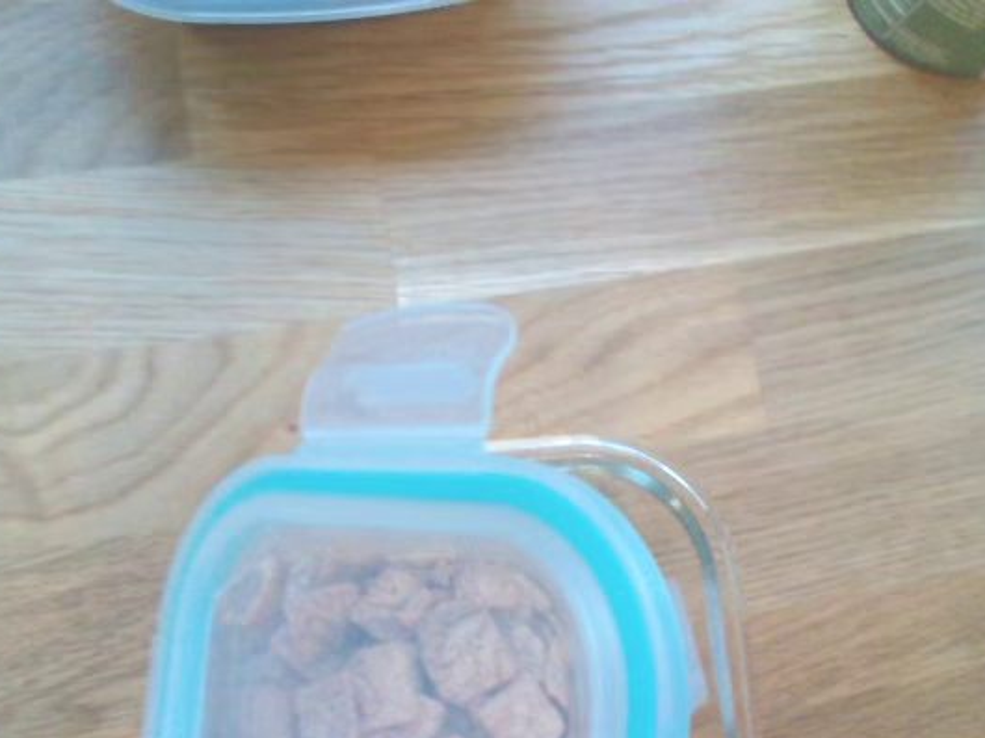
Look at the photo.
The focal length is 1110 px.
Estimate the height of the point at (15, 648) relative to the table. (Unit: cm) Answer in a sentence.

Its height is 0.0 centimetres.

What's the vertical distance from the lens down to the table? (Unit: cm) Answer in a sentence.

The camera is at 30.7 centimetres.

